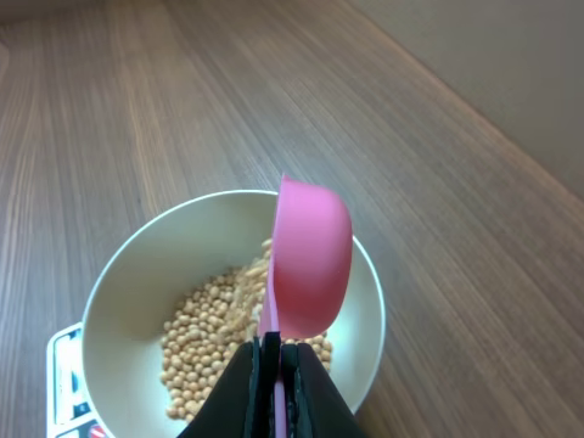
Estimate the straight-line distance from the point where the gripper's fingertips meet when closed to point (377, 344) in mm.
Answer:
117

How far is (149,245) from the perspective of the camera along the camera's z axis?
259 mm

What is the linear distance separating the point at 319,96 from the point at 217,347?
0.345m

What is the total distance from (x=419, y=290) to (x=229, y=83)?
1.201 ft

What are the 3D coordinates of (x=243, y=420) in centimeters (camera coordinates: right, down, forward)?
(-0.7, 3.1, 6.0)

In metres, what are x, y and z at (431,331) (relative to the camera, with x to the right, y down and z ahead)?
(0.106, 0.086, 0.304)

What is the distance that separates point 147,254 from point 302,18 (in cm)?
50.5

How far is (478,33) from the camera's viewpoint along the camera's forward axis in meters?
0.413

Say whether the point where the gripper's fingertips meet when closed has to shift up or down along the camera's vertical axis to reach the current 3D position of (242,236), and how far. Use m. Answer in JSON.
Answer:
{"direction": "up", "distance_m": 0.022}

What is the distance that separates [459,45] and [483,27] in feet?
0.129

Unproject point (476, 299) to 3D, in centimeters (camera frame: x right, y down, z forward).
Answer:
(14.5, 6.4, 31.6)

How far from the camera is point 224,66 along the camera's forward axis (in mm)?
554

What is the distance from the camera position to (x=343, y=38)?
57.0 centimetres

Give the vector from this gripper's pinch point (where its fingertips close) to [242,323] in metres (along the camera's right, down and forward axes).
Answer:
(-0.029, 0.034, 0.165)

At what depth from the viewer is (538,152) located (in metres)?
0.395

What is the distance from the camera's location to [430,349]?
0.295 meters

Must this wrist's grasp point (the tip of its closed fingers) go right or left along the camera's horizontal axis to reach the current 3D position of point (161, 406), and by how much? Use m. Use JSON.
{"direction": "left", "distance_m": 0.076}

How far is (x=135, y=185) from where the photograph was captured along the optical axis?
1.397 ft

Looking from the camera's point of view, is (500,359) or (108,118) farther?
(108,118)

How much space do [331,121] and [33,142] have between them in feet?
1.239

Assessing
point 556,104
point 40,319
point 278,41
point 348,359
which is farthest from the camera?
point 278,41

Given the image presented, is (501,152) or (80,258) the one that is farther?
(501,152)

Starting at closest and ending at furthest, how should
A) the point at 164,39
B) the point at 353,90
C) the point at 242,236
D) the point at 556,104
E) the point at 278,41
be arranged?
the point at 242,236 → the point at 556,104 → the point at 353,90 → the point at 278,41 → the point at 164,39

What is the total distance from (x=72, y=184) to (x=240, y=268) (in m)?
0.265

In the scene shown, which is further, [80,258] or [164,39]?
[164,39]

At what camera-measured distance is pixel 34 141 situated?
19.29 inches

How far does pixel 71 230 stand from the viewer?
395mm
